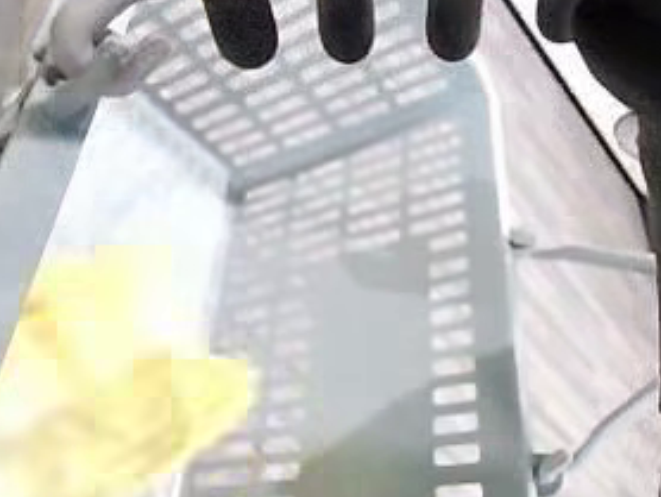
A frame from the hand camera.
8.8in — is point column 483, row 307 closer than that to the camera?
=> no
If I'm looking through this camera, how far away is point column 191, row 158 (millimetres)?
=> 449mm
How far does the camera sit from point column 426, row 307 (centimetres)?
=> 36.9cm
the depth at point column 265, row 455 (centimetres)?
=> 37.5cm
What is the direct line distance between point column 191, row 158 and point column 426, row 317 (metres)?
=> 0.181m
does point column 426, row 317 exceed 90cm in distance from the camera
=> no
